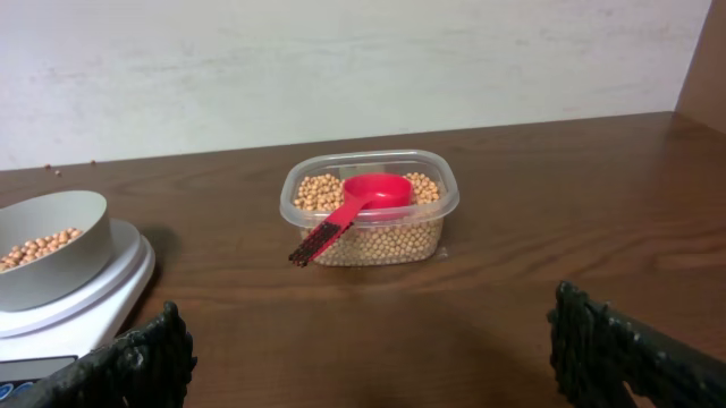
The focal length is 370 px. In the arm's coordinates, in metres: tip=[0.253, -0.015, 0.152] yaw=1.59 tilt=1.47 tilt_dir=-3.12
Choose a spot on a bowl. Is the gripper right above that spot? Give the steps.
Bowl: at (43, 279)
Spot straight below the gripper: below the picture
Error right in the picture ≈ -0.243 m
Error up in the picture ≈ 0.140 m
Picture right, in the arm's axes = (cos(yaw), sin(yaw)) = (cos(1.59), sin(1.59)) = (-0.019, 1.000)
Picture up, in the arm's axes = (-sin(yaw), cos(yaw)) = (-1.000, -0.019)
Move = error right × picture right + error up × picture up = -0.243 × (-0.019, 1.000) + 0.140 × (-1.000, -0.019) = (-0.135, -0.246) m
Target = tip + move = (0.253, -0.015) + (-0.135, -0.246) = (0.118, -0.261) m
Length of the move = √((-0.135)² + (-0.246)²) = 0.281 m
Lined up (within 0.02 m)? 0.281 ≥ 0.02, so no
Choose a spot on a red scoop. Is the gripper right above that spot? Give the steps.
Red scoop: at (381, 190)
Spot straight below the gripper: below the picture
Error right in the picture ≈ 0.014 m
Error up in the picture ≈ 0.238 m
Picture right, in the arm's axes = (cos(yaw), sin(yaw)) = (cos(1.59), sin(1.59)) = (-0.019, 1.000)
Picture up, in the arm's axes = (-sin(yaw), cos(yaw)) = (-1.000, -0.019)
Move = error right × picture right + error up × picture up = 0.014 × (-0.019, 1.000) + 0.238 × (-1.000, -0.019) = (-0.238, 0.009) m
Target = tip + move = (0.253, -0.015) + (-0.238, 0.009) = (0.015, -0.006) m
Length of the move = √((-0.238)² + 0.009²) = 0.238 m
Lined up (within 0.02 m)? 0.238 ≥ 0.02, so no
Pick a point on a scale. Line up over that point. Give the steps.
Scale: at (51, 333)
Spot straight below the gripper: below the picture
Error right in the picture ≈ -0.250 m
Error up in the picture ≈ 0.127 m
Picture right, in the arm's axes = (cos(yaw), sin(yaw)) = (cos(1.59), sin(1.59)) = (-0.019, 1.000)
Picture up, in the arm's axes = (-sin(yaw), cos(yaw)) = (-1.000, -0.019)
Move = error right × picture right + error up × picture up = -0.250 × (-0.019, 1.000) + 0.127 × (-1.000, -0.019) = (-0.122, -0.252) m
Target = tip + move = (0.253, -0.015) + (-0.122, -0.252) = (0.131, -0.267) m
Length of the move = √((-0.122)² + (-0.252)²) = 0.280 m
Lined up before the move (within 0.02 m)? 0.280 ≥ 0.02, so no
